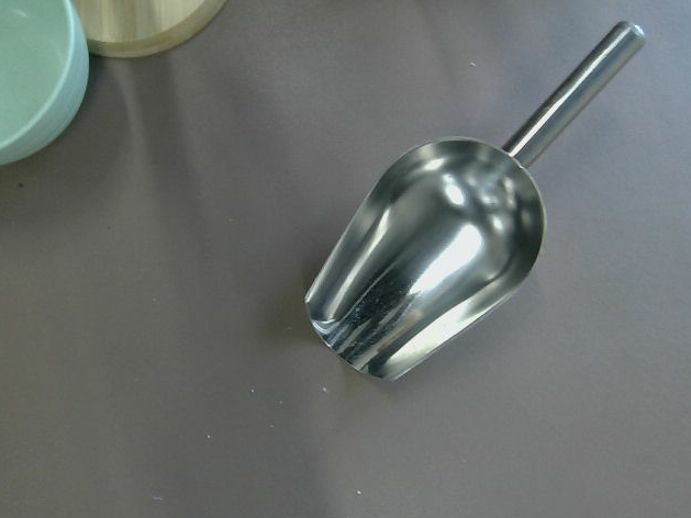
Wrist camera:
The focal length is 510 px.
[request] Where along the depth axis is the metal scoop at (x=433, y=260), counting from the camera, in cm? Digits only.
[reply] 28.9
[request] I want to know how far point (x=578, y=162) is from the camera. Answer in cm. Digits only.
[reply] 31.7
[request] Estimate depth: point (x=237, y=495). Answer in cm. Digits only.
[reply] 30.3
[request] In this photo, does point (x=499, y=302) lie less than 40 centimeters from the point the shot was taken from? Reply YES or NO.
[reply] YES
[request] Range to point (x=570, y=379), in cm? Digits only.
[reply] 30.4
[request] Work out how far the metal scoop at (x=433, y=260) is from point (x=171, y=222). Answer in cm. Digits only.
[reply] 16.4
